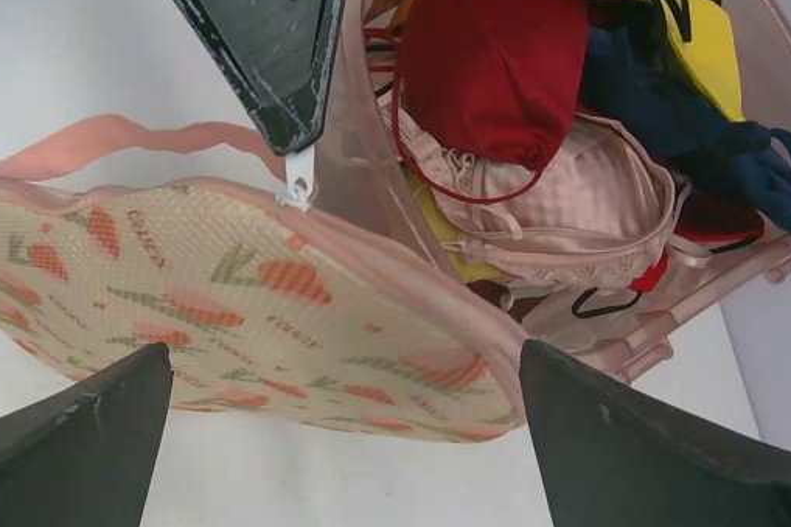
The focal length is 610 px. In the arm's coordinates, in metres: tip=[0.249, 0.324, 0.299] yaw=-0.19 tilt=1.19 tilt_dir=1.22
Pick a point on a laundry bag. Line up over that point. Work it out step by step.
Laundry bag: pixel (328, 313)
Where the gripper would land: (192, 424)
Error right in the image: about 0.005 m
Error up in the image: about 0.019 m
Image right, in the arm's axes = (cos(yaw), sin(yaw)) = (cos(-0.19), sin(-0.19)) = (0.982, -0.189)
Image up, in the arm's axes = (-sin(yaw), cos(yaw)) = (0.189, 0.982)
Move = error right * image right + error up * image up = 0.005 * (0.982, -0.189) + 0.019 * (0.189, 0.982) = (0.009, 0.018) m
Goal = tip + move = (0.249, 0.324) + (0.009, 0.018) = (0.258, 0.342) m
Length of the move = sqrt(0.009^2 + 0.018^2) = 0.02012 m
Lined up already (within 0.02 m)? 0.02012 >= 0.02, so no
